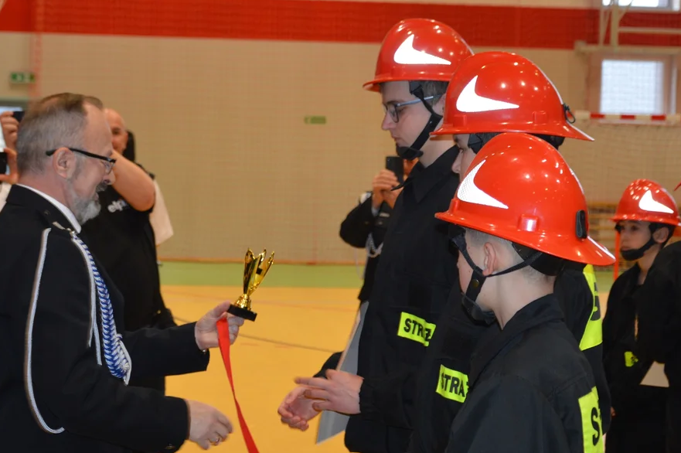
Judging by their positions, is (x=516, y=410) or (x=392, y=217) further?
(x=392, y=217)

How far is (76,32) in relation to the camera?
50.1 ft

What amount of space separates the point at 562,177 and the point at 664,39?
15.4m

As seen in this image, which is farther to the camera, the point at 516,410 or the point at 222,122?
the point at 222,122

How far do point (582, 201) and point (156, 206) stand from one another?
4.60 metres

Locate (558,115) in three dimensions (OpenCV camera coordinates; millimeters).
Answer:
(696, -354, 2733)

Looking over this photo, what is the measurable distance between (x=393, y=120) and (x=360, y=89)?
12757mm

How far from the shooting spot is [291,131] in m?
15.7

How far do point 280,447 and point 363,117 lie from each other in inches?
403

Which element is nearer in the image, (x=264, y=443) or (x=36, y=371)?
(x=36, y=371)

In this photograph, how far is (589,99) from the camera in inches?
633

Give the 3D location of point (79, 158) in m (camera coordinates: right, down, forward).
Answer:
(-0.82, -0.22, 2.65)

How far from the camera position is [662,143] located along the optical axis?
15.6 m

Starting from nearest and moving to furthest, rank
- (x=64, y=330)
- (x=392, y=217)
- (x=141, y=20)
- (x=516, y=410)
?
1. (x=516, y=410)
2. (x=64, y=330)
3. (x=392, y=217)
4. (x=141, y=20)

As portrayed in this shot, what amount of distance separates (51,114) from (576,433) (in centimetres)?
182

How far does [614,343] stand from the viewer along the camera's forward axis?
431cm

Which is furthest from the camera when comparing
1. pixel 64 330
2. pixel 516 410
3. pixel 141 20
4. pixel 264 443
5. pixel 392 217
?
pixel 141 20

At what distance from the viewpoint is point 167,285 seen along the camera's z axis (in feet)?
42.3

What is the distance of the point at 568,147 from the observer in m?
15.5

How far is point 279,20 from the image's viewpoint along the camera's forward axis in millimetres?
15534

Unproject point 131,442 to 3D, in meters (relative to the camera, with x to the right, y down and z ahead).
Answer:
(-0.59, 0.61, 2.39)

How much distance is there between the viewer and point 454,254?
257 cm

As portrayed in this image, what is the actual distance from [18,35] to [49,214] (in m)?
14.1
